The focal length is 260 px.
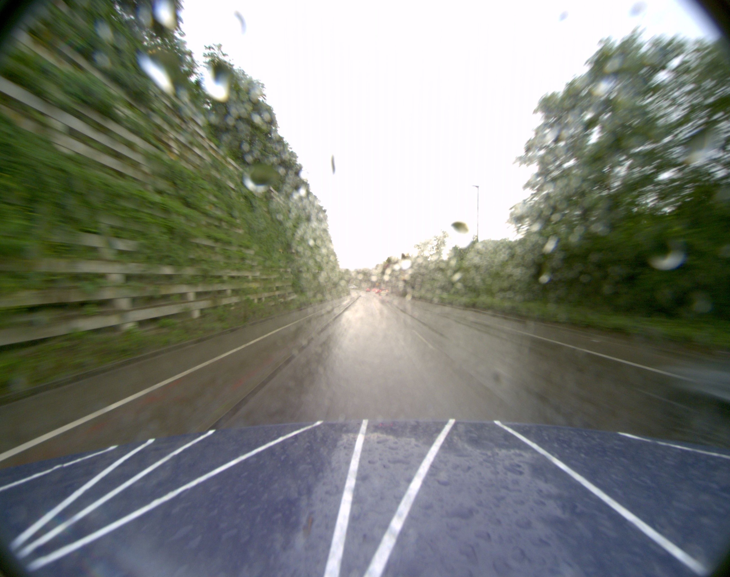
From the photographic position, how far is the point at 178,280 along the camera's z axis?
26.5ft

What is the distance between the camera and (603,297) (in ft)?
31.8

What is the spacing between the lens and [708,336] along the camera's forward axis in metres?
5.83

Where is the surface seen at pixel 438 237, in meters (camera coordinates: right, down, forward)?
(9.59, -7.11, 34.06)

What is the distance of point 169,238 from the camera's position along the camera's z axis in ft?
26.3

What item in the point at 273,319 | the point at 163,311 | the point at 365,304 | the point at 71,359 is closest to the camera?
the point at 71,359

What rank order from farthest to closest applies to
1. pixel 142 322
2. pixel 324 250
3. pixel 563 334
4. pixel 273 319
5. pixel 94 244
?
pixel 324 250
pixel 273 319
pixel 563 334
pixel 142 322
pixel 94 244

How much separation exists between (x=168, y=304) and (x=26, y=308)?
11.1ft

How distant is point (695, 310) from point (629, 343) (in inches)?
95.2

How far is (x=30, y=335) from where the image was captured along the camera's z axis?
14.0 ft

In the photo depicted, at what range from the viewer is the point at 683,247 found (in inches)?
216

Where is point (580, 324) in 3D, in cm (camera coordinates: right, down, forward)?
(642, 99, 769)

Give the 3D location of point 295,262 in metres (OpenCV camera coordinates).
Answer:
(-6.19, -2.55, 22.31)

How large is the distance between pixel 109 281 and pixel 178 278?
214 cm

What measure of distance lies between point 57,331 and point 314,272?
77.2 feet

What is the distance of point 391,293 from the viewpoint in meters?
64.4

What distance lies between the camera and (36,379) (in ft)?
12.3

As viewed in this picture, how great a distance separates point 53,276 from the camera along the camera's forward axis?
480 centimetres

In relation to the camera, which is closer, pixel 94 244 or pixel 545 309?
pixel 94 244

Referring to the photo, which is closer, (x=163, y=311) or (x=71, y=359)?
(x=71, y=359)

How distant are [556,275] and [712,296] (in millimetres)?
4255

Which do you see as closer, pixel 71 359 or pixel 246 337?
pixel 71 359

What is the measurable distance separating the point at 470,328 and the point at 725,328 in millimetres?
5898
